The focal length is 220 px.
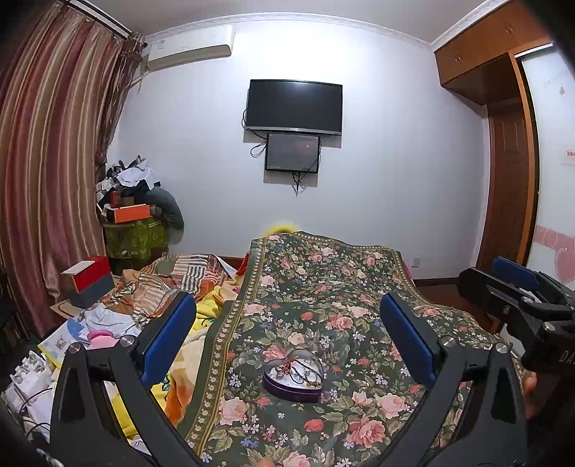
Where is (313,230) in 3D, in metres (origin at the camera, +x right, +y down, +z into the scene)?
(0.199, -0.013, 1.778)

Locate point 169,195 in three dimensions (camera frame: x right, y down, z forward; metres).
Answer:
(-0.936, -0.285, 1.551)

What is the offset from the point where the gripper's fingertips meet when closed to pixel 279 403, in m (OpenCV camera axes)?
(-0.014, 0.229, 0.134)

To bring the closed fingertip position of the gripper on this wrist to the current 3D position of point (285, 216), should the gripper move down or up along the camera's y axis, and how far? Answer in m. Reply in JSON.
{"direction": "up", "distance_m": 0.158}

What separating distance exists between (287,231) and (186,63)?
183.4 centimetres

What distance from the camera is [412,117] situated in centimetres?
153.0

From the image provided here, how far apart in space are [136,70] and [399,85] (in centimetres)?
254.5

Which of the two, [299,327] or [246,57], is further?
[246,57]

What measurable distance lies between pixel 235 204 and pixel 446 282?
224.8 centimetres

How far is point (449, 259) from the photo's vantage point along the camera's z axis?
183.4cm

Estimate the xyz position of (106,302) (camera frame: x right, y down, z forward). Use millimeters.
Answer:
(-712, 278, 611)

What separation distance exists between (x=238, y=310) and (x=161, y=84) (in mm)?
2119

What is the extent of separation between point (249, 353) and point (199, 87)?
6.466 feet

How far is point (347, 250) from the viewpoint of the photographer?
101.7 centimetres

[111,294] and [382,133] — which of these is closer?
[111,294]

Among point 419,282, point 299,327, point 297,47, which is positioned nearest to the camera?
point 299,327

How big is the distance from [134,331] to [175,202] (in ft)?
4.172

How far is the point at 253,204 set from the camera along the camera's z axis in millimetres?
1728

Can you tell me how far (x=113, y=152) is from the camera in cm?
152.9

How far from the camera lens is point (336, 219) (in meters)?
1.750

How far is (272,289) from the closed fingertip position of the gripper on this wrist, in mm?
622

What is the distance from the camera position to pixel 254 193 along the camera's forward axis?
170.5cm

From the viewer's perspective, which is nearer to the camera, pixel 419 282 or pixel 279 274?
pixel 279 274

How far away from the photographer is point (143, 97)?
1483 millimetres

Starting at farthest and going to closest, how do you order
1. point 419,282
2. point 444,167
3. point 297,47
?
point 419,282, point 444,167, point 297,47

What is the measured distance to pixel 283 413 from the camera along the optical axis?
0.244 m

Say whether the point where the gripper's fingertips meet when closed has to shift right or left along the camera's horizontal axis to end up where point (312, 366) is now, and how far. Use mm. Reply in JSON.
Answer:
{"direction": "right", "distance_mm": 41}
